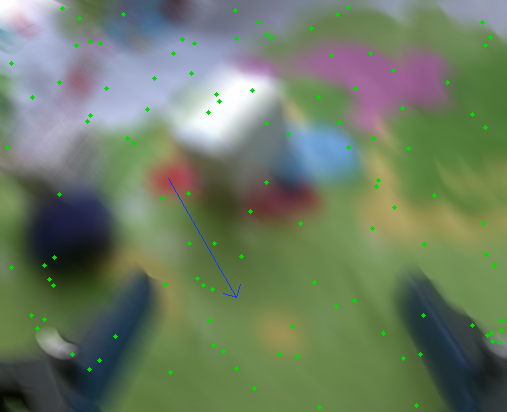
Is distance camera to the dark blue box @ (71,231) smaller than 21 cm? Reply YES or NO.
YES.
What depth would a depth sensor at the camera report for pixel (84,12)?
About 31.0 cm.
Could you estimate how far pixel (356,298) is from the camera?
About 12.2 cm.
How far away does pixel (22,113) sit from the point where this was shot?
About 28.5 cm.
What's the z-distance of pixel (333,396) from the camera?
About 10.3 cm.
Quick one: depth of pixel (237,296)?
About 13.6 cm.
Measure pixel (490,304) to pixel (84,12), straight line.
About 43.1 cm.
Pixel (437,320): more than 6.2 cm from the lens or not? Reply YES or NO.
YES.
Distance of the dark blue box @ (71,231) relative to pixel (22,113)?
About 22.5 cm.
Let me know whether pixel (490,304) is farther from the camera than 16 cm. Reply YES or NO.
NO.
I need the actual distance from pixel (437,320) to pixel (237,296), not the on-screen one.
About 7.8 cm.
